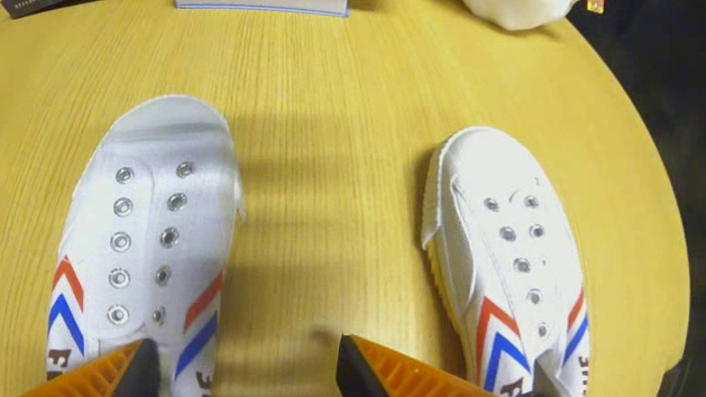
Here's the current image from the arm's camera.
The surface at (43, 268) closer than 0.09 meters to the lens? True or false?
False
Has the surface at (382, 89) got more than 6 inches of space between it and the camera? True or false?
True
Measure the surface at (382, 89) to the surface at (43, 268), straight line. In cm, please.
27.0 centimeters
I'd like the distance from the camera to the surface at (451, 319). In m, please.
0.177 meters
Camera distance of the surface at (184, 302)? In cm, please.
12.8 centimeters
